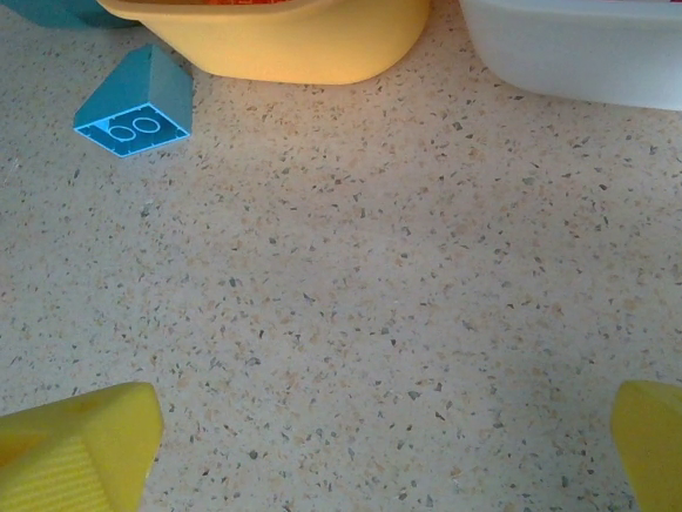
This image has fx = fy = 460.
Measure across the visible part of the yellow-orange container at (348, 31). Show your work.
True size ≈ 13.1 cm
Opposite edges: (121, 16), (426, 16)
Apparent size = 426 − 121 = 305 px
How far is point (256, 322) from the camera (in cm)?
20.2
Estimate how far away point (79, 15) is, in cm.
27.7
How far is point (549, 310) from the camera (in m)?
0.167
